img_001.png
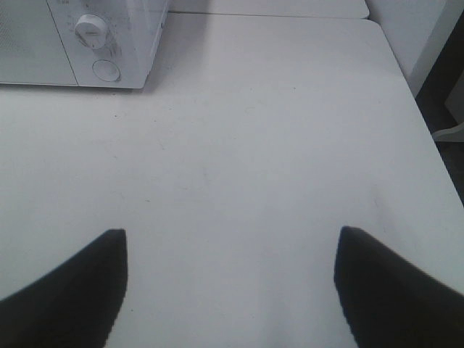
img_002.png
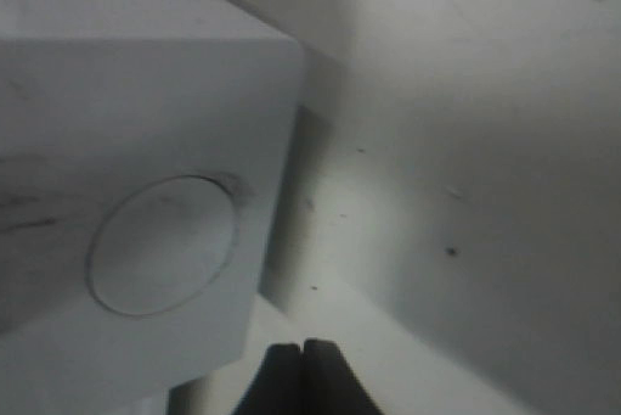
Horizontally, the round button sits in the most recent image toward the left.
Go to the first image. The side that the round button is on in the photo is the left.
